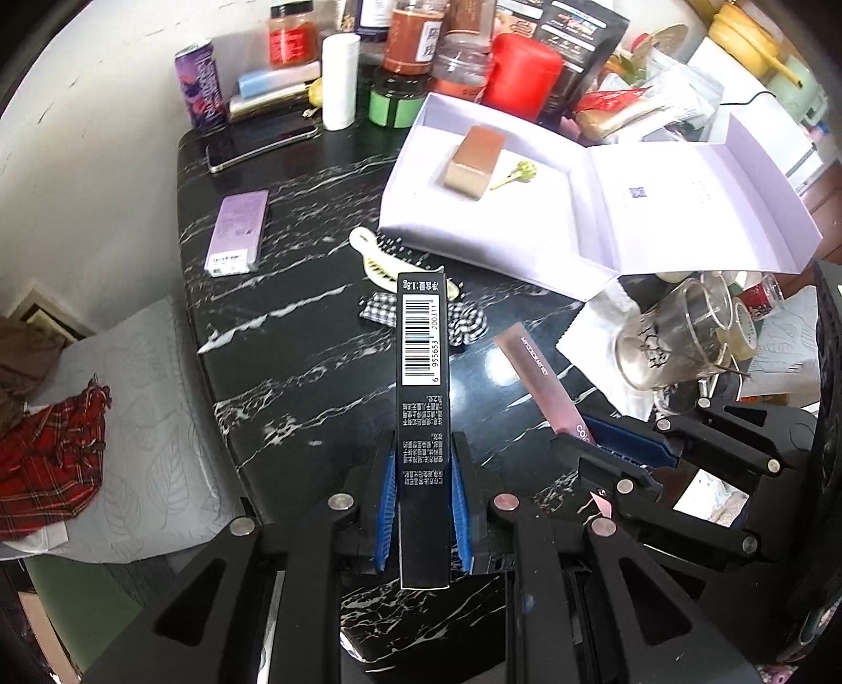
Which is farther out, the phone at pixel <241, 141> or the long black barcode box at pixel <422, 452>? Looks like the phone.
Width across the long black barcode box at pixel <422, 452>, please. About 18 millimeters.
